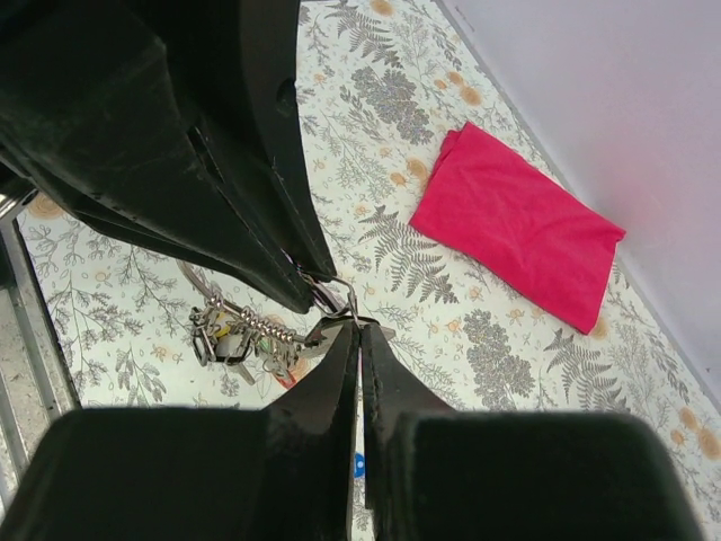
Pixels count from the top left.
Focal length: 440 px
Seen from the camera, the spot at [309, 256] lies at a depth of 0.147 meters.
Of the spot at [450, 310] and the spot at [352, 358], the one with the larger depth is the spot at [450, 310].
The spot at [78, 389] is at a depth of 0.382 meters.
